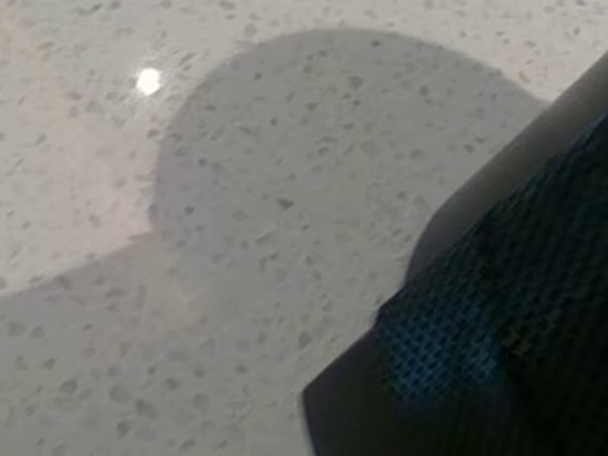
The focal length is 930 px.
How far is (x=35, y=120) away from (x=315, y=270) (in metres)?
0.08

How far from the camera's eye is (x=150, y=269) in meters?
0.21

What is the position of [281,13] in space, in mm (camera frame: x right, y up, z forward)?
(-8, 59, 260)

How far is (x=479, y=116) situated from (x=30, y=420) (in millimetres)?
147

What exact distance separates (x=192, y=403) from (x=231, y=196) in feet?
0.18

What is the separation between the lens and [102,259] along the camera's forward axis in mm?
202

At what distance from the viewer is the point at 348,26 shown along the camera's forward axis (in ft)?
0.87

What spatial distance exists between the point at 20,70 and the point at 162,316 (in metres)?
0.07

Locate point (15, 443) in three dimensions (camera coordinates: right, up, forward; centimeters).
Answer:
(-5.8, -4.3, 17.5)

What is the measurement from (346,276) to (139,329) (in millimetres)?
53

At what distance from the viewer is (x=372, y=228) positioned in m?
0.23

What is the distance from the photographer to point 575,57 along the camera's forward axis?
0.29 meters

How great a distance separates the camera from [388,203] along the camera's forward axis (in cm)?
23.7

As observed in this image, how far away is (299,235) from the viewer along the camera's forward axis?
0.733 feet

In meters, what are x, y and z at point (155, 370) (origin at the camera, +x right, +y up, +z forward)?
(-0.032, -0.030, 0.194)

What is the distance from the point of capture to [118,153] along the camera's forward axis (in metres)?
0.22

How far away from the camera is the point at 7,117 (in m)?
0.21

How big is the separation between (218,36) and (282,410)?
0.10m
